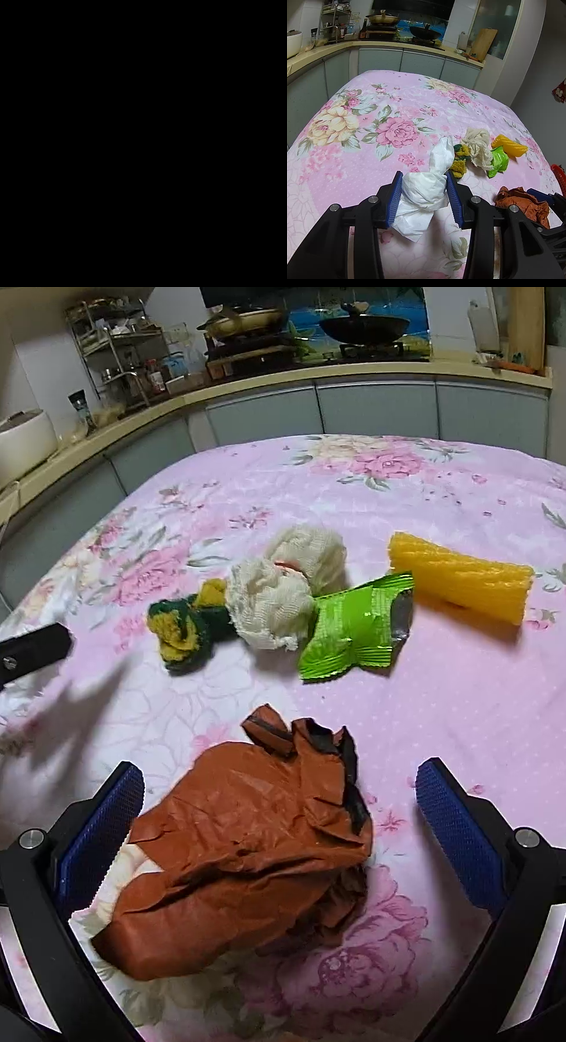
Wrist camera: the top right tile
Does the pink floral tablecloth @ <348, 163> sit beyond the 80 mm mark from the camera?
Yes.
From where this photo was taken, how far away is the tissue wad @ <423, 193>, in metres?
Approximately 0.097 m.
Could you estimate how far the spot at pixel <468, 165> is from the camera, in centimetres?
Approximately 21.1 cm.
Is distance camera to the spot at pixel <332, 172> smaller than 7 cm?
No.
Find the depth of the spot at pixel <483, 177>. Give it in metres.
Approximately 0.201 m.
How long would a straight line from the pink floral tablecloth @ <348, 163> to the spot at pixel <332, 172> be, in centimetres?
Approximately 2.8 cm.
